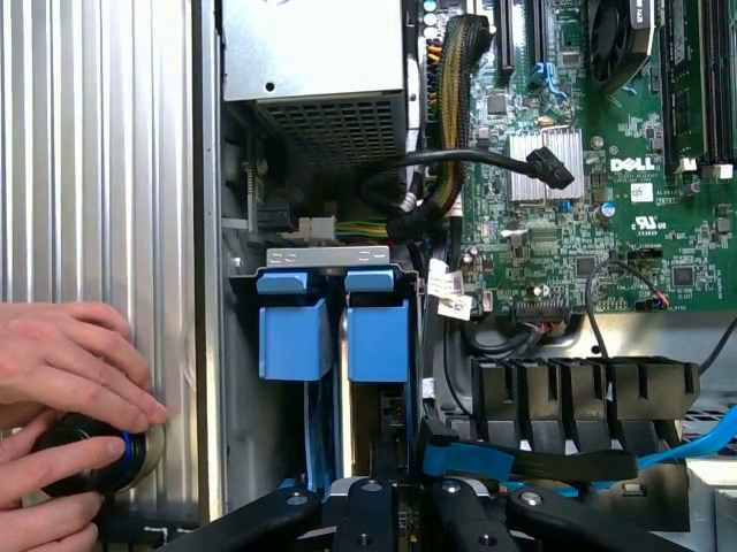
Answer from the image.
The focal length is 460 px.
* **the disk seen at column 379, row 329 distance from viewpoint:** 16.0 centimeters
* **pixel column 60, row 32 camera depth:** 35.4 centimeters
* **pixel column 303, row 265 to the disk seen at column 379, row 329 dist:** 3.6 centimeters
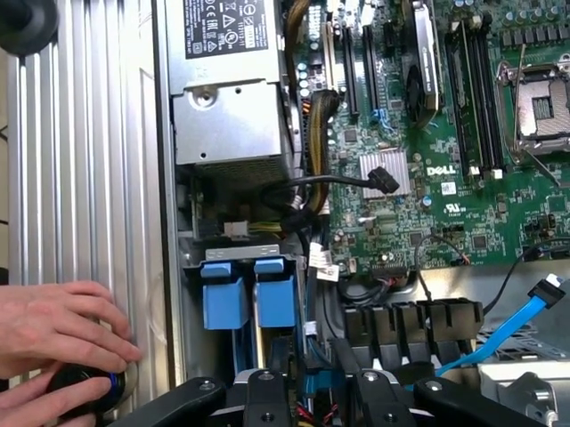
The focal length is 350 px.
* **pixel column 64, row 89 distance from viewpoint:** 41.0 centimeters
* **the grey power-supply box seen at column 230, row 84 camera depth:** 21.0 centimeters
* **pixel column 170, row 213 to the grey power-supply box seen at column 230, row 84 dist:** 8.5 centimeters
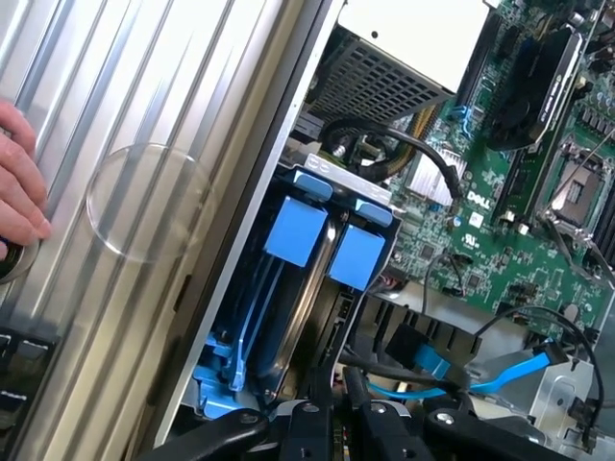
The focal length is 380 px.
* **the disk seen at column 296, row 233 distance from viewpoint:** 16.7 centimeters
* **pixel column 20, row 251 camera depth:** 26.2 centimeters
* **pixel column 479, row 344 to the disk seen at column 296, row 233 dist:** 18.8 centimeters
